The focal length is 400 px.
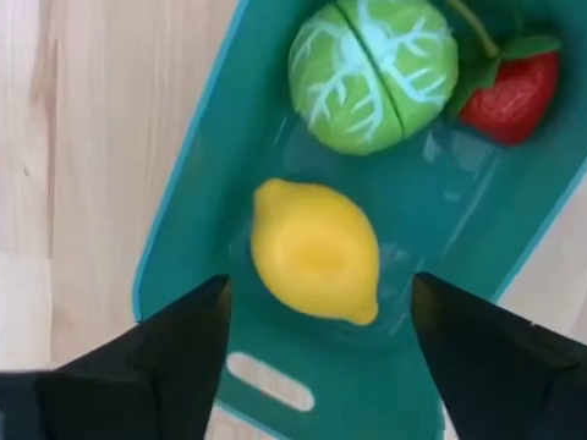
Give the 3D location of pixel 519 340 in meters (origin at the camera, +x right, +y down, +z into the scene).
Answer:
(0.038, 0.021, 0.068)

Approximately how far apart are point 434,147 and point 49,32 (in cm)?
16.7

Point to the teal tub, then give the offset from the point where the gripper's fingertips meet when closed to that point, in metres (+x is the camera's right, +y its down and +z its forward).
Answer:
[196,246], offset (-0.043, -0.010, 0.033)

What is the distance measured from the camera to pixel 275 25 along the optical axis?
0.120 m

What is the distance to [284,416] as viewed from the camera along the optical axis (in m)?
0.130

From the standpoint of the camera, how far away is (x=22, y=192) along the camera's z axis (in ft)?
0.604

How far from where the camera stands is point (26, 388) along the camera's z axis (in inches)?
1.36

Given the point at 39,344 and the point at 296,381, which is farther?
the point at 39,344

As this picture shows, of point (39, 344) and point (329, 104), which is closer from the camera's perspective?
point (329, 104)

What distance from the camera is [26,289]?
0.195 m

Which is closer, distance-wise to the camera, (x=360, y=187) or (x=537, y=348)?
(x=537, y=348)

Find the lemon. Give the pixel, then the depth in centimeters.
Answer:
(316, 256), 12.2 centimeters

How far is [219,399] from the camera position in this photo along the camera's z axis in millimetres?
127

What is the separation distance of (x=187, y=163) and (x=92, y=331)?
13.1cm

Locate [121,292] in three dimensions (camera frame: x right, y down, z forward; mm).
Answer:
(-82, 35, 187)

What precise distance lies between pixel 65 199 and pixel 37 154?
24 mm

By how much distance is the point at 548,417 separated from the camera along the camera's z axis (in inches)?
2.33

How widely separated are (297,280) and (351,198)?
0.051 meters

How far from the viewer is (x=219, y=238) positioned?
0.517 feet
